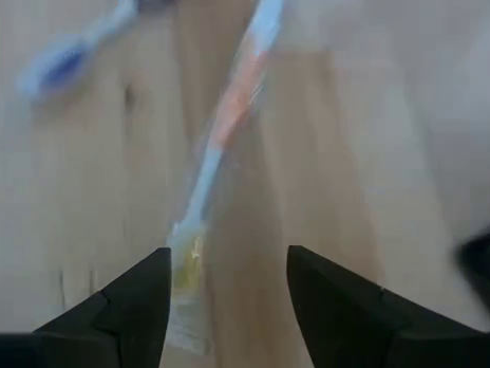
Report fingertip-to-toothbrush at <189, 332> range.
Approx. 3.8 centimeters.
